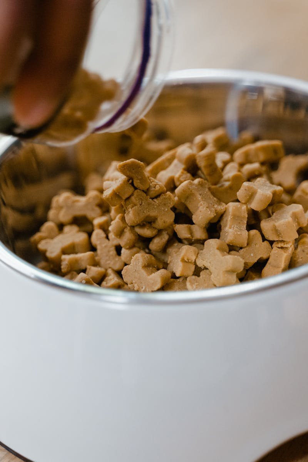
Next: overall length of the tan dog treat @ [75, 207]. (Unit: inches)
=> 0.8
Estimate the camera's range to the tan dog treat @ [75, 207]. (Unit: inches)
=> 11.7
